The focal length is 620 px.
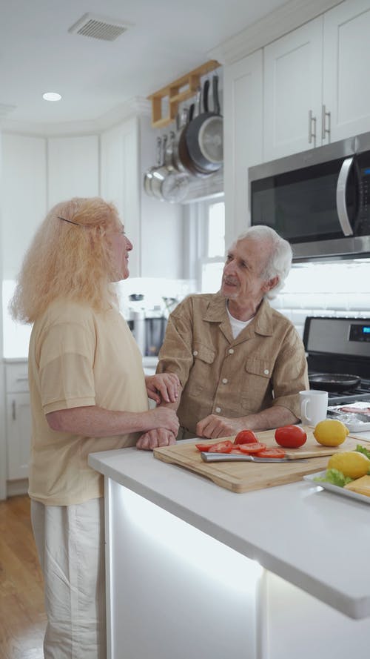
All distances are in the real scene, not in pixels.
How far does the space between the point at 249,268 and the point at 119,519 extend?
0.91 metres

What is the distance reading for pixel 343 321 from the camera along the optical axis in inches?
116

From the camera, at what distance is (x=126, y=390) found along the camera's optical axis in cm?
156

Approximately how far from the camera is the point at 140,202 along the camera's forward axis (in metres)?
4.17

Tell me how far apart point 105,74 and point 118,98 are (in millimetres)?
455

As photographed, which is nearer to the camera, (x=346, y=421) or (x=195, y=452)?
(x=195, y=452)

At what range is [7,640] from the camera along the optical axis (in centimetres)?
229

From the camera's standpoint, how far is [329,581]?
0.83 metres

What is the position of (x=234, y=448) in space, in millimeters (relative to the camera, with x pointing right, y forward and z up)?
(112, 1409, -269)

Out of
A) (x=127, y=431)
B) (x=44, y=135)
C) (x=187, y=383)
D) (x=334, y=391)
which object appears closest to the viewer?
(x=127, y=431)

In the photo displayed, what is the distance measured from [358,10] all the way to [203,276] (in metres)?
2.18

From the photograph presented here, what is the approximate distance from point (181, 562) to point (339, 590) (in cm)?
51

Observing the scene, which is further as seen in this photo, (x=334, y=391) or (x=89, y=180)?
(x=89, y=180)

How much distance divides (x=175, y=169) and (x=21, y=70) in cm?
104

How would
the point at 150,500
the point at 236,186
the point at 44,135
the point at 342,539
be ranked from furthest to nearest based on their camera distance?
the point at 44,135 > the point at 236,186 > the point at 150,500 > the point at 342,539

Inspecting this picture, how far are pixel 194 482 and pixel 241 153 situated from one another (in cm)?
221

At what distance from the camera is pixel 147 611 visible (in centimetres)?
136

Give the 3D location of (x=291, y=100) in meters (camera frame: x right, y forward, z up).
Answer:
(0.48, 2.78, 1.02)

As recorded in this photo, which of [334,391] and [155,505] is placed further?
[334,391]

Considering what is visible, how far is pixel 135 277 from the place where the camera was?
4238mm

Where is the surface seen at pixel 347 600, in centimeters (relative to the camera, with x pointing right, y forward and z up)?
(21, 79, -34)

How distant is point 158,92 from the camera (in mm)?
3904

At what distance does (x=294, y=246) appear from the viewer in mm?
2709
